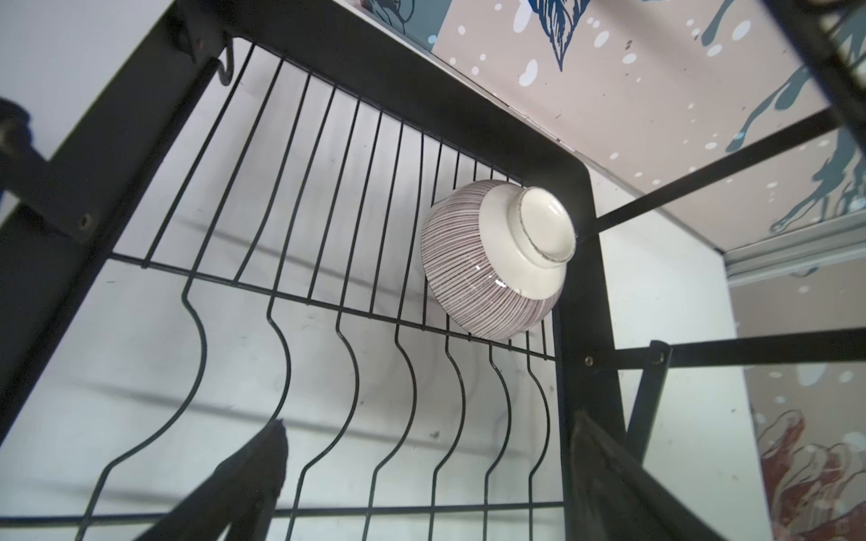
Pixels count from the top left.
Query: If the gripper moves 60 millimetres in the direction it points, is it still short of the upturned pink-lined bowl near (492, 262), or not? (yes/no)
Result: Yes.
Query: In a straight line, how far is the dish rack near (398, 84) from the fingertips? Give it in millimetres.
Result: 240 millimetres.
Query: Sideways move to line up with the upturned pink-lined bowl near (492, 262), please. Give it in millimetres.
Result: Right by 42 millimetres.
